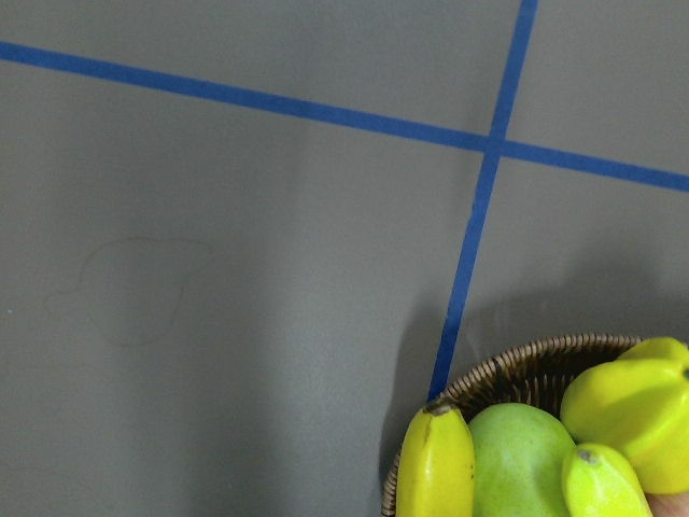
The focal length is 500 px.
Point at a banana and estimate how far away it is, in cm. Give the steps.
Position in the image: (436, 457)
Opposite edges: (401, 457), (474, 457)
Span in pixels = 474 − 401 = 73 px
True span ≈ 3.6 cm
Depth = focal length × true span ÷ span in pixels = 500 × 3.6 ÷ 73 = 24.7 cm
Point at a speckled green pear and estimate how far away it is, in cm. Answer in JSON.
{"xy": [522, 444], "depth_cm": 26.1}
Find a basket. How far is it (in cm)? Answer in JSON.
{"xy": [532, 374], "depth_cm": 29.7}
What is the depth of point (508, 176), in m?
0.302
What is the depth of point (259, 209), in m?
0.300
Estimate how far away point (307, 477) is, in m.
0.324
